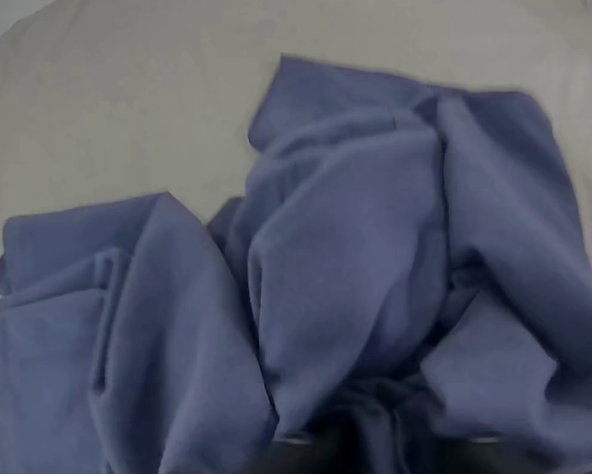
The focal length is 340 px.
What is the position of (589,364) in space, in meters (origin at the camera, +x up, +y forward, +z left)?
(-0.048, 0.089, -0.110)

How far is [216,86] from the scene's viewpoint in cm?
22.4

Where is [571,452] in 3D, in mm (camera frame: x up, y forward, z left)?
(-74, 71, -88)

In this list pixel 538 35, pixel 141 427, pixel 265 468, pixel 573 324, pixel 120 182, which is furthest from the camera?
pixel 538 35

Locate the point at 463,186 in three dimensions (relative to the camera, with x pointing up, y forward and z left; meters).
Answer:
(0.022, 0.125, -0.067)

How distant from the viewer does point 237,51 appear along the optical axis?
24.7cm

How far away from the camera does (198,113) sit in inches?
8.31

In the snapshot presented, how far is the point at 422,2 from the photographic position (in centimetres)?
29.4

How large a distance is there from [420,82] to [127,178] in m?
0.196

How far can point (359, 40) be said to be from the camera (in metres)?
0.248

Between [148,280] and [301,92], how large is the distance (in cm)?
14.5

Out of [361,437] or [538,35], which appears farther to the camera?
[538,35]

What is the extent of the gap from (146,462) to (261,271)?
4.08 inches

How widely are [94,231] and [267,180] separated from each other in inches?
4.02

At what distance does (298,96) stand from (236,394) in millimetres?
176

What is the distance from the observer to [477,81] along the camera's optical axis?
0.220m

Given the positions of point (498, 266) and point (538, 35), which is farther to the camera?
point (538, 35)

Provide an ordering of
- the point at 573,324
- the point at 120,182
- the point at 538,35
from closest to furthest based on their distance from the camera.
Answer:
the point at 573,324, the point at 120,182, the point at 538,35

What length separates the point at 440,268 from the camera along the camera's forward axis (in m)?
0.120

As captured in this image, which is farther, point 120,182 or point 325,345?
point 120,182

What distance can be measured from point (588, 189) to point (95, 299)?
30.5cm

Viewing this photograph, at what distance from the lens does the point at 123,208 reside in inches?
6.75

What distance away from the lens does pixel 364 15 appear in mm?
273
